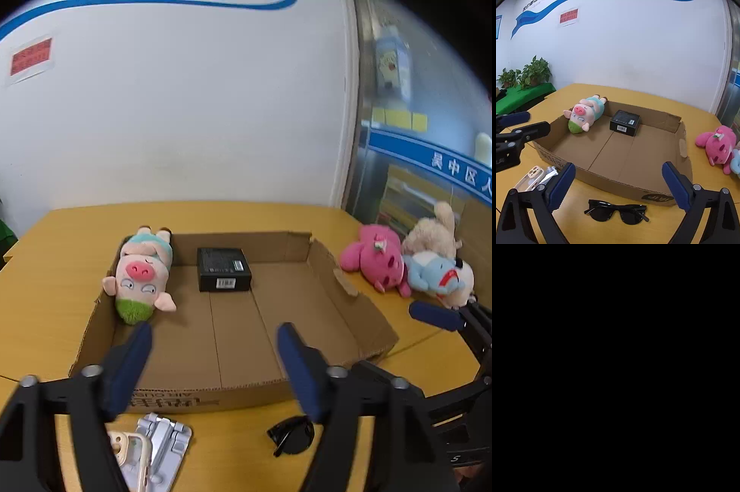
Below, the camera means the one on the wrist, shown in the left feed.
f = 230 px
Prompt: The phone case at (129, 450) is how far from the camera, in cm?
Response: Looks like 18.5 cm.

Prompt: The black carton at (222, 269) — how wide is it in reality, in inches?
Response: 4.1 in

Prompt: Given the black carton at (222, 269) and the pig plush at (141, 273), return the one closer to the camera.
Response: It looks like the pig plush is nearer.

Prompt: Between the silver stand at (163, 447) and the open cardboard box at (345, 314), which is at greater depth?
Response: The more distant is the open cardboard box.

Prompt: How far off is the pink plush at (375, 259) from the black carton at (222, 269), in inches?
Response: Around 14.8 in.

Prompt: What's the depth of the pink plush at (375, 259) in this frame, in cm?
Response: The depth is 46.5 cm.

